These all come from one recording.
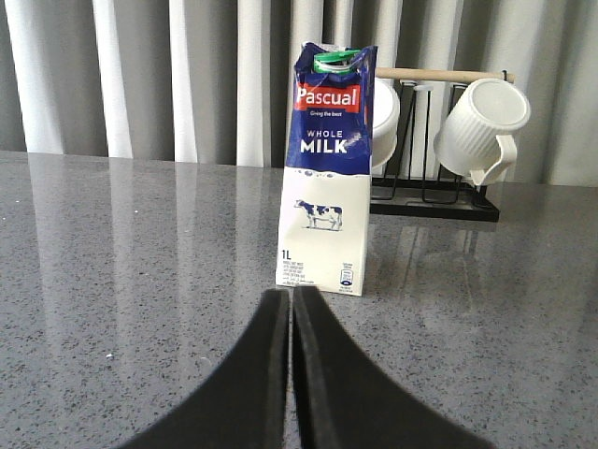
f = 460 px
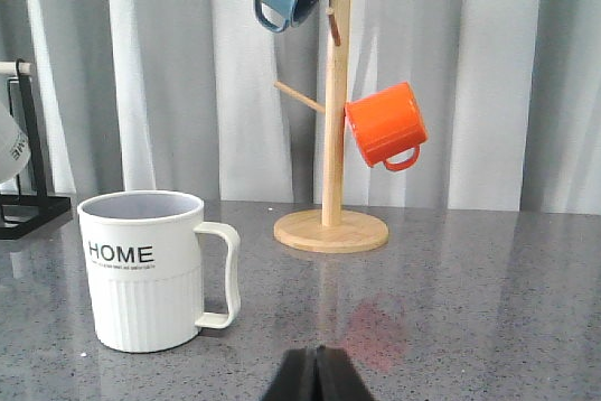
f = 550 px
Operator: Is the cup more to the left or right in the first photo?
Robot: Right.
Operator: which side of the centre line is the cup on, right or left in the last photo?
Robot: Left.
